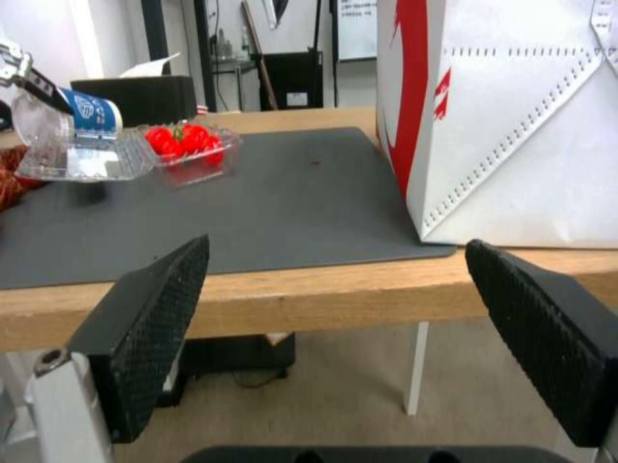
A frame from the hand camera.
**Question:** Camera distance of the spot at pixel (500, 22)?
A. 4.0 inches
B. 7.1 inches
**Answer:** B.

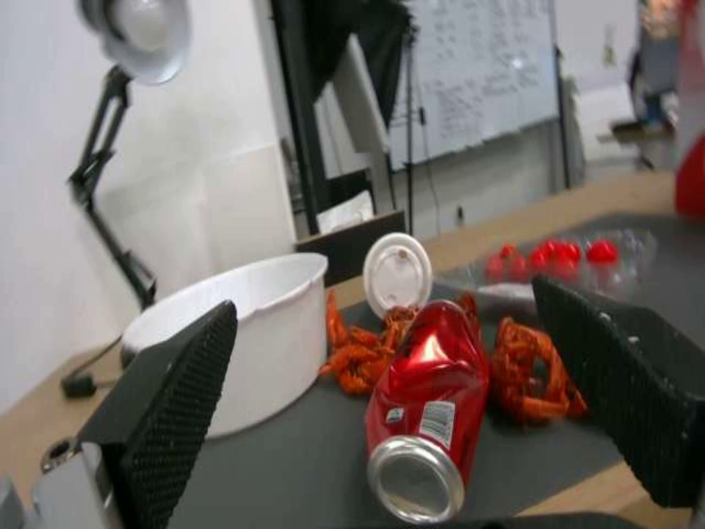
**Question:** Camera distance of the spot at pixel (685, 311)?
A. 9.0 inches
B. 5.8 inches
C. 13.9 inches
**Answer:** C.

